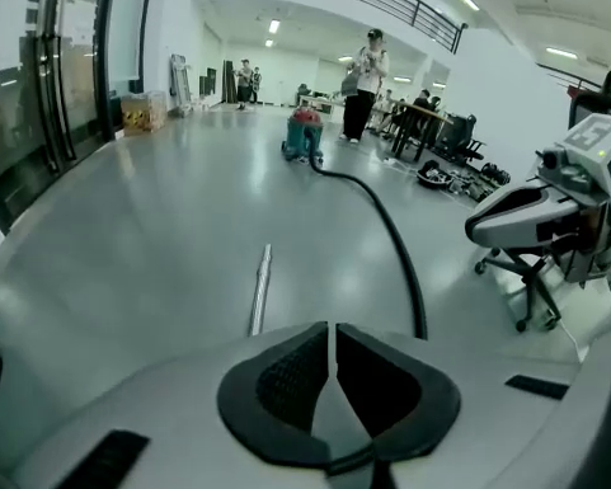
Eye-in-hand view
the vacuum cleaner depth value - 1.51 meters
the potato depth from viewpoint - no potato in this image
